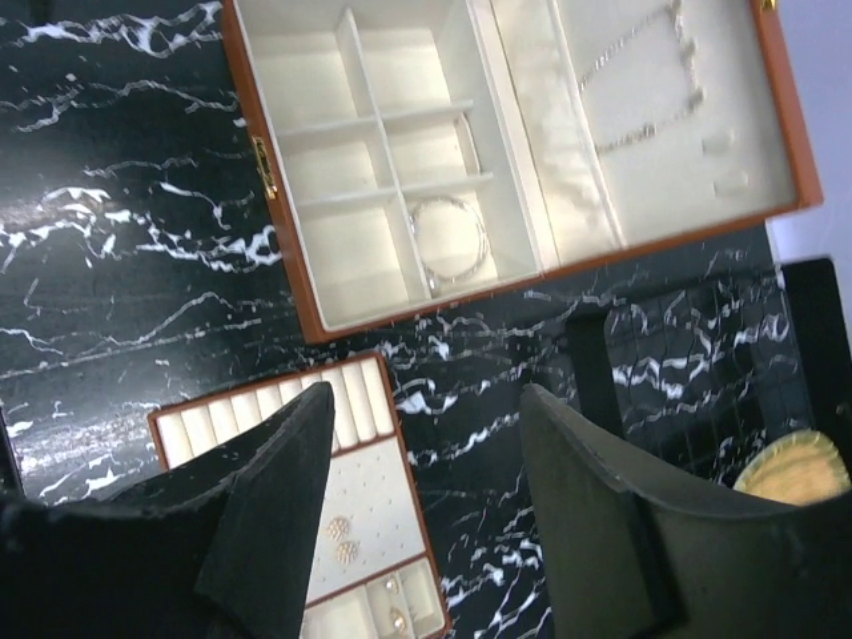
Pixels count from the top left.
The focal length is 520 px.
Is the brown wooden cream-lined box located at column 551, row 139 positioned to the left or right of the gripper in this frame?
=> That's right.
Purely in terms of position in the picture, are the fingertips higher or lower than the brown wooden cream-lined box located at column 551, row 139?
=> The fingertips are lower in the picture.
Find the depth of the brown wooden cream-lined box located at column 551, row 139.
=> 37 centimetres, roughly.
